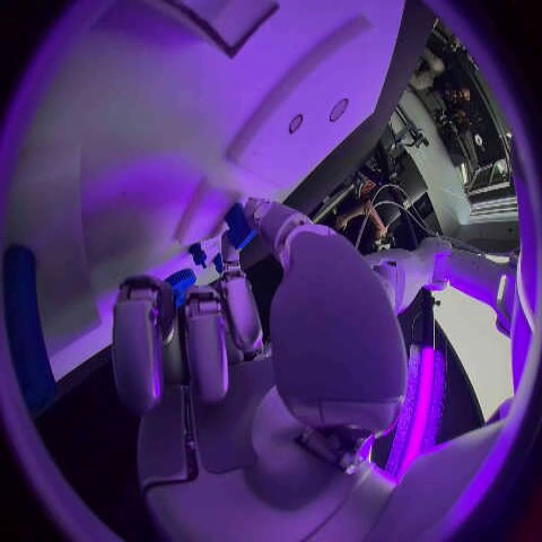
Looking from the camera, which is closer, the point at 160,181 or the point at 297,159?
the point at 160,181

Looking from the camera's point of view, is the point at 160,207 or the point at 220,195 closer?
the point at 160,207

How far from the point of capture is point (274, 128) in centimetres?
7.7

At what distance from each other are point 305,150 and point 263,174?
0.163 ft

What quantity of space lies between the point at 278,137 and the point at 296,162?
0.186 ft

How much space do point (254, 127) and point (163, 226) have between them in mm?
76

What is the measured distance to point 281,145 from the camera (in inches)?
3.76

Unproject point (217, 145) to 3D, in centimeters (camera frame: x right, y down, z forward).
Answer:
(-2.7, -5.5, 7.0)

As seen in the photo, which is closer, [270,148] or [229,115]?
[229,115]

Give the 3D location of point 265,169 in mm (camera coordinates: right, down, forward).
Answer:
(-1, -64, 111)

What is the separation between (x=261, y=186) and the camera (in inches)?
5.28

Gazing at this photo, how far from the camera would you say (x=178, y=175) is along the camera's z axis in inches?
2.67

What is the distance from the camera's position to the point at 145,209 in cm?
6.5

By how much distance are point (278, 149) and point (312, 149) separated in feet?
0.191

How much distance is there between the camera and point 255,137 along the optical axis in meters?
0.075

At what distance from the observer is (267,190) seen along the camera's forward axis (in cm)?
14.7

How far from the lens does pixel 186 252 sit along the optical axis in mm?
139

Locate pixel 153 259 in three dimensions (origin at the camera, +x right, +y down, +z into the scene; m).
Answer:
(-0.092, -0.008, 0.103)

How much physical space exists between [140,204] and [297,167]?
146mm

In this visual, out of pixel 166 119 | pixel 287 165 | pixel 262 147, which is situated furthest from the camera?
pixel 287 165

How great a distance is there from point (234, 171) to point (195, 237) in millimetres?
54

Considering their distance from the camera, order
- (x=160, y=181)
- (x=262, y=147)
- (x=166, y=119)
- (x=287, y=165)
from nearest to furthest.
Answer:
(x=166, y=119) → (x=160, y=181) → (x=262, y=147) → (x=287, y=165)

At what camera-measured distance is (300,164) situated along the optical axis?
5.81 inches
